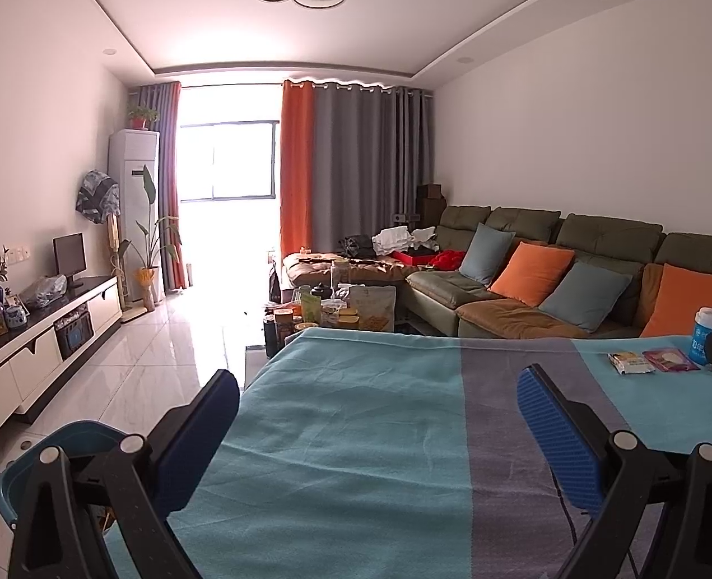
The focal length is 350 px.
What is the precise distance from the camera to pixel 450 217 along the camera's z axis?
3083mm

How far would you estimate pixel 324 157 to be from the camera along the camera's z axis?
356.0 centimetres

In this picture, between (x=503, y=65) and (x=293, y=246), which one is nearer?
(x=503, y=65)

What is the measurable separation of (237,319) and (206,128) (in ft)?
7.495

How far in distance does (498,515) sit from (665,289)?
4.831 ft

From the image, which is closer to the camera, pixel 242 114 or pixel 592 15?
pixel 592 15

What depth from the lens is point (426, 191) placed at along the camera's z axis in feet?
11.851

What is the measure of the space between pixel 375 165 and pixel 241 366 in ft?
8.948

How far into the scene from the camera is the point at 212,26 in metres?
1.994

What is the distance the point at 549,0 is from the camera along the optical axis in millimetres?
1391

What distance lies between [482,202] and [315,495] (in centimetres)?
313.6

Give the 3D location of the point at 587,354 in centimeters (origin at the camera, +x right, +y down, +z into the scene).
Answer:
(32.1, 9.6, 39.7)

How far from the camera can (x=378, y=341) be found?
457 mm

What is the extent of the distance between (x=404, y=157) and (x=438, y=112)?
704 millimetres

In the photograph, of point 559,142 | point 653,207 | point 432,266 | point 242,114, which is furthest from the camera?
point 242,114

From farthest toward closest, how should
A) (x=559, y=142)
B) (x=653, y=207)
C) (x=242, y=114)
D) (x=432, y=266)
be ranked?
(x=242, y=114) > (x=432, y=266) > (x=559, y=142) > (x=653, y=207)

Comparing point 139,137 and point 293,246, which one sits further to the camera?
point 293,246

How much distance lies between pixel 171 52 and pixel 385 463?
3577 millimetres

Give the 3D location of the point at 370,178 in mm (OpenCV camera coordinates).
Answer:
(157, -1247, 3739)

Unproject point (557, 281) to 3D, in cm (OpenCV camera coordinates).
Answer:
(110.0, -3.4, 165.4)

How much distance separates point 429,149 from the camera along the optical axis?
381.8 cm

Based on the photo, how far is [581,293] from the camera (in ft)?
4.711

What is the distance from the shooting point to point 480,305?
1750 millimetres
